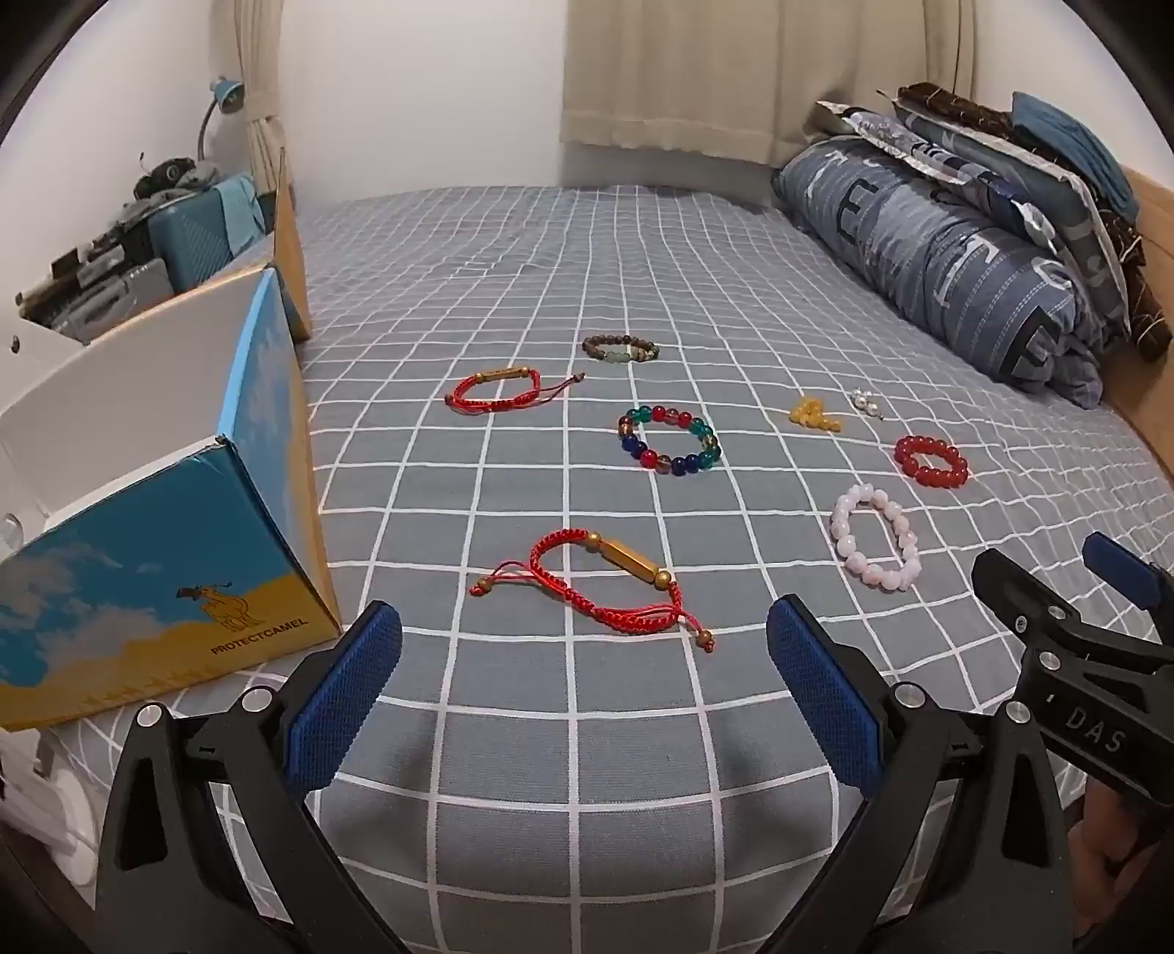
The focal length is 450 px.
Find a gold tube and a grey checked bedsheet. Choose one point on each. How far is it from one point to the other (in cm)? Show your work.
Gold tube: at (642, 568), depth ≈ 20.7 cm
Grey checked bedsheet: at (548, 783), depth ≈ 13.2 cm
Difference in the image plane ≈ 7.7 cm
Depth difference = 20.7 - 13.2 = 7.5 cm
Total distance = sqrt(difference in the image plane^2 + depth difference^2) = sqrt(7.7^2 + 7.5^2) = 10.7 cm
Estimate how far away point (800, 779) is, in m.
0.127
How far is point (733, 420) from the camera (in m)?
0.311
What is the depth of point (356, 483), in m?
0.252
